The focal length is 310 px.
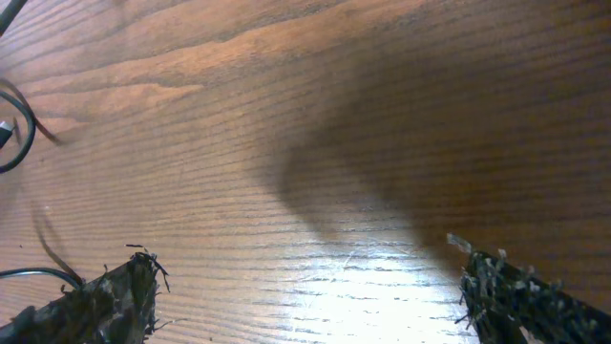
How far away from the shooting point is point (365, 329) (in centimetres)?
12.3

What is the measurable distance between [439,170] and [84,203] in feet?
0.712

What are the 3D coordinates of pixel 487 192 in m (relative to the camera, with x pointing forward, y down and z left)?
(0.105, 0.007, -0.063)

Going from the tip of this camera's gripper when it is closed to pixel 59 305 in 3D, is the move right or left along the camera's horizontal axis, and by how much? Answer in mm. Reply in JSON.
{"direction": "left", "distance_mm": 55}

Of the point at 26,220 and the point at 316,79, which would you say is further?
the point at 26,220

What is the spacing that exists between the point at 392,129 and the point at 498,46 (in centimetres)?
4.3

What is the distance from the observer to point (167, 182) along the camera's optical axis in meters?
0.171

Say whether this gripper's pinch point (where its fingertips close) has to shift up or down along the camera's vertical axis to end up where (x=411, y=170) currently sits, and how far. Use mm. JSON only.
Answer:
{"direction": "up", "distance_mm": 35}

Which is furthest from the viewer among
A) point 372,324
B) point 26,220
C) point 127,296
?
point 26,220

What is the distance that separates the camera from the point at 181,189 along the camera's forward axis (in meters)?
0.166

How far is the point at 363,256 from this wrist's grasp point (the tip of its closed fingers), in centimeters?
3.8

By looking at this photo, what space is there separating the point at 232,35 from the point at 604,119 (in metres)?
0.146

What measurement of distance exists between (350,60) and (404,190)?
5.6 centimetres

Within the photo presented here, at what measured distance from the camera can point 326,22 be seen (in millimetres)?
129

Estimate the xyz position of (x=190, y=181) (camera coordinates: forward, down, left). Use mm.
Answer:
(163, 5, 59)

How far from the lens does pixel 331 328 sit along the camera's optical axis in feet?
0.425

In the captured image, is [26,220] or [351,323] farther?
[26,220]

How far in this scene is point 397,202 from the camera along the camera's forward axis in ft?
0.386

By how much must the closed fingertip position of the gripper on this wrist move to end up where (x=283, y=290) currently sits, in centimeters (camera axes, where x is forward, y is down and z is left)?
(4.5, 1.9, 0.9)

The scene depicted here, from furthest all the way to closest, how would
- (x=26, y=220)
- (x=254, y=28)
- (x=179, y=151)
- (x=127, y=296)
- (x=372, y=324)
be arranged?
1. (x=26, y=220)
2. (x=179, y=151)
3. (x=254, y=28)
4. (x=372, y=324)
5. (x=127, y=296)

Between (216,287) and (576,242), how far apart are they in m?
0.147

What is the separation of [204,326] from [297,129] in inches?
4.44

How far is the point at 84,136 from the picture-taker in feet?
0.669

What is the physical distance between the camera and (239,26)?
148mm

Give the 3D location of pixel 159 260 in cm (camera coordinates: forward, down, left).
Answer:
(17.4, 5.1, 8.1)

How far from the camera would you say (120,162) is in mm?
188
